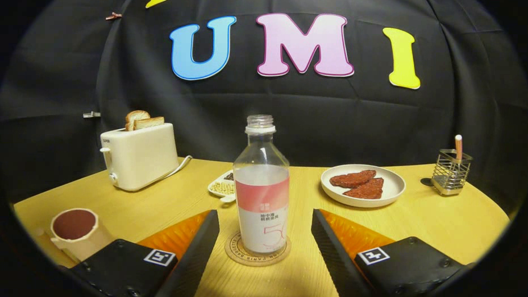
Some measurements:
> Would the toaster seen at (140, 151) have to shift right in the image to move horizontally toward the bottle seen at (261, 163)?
Yes
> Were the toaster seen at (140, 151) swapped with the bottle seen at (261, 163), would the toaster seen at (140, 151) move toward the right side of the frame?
Yes
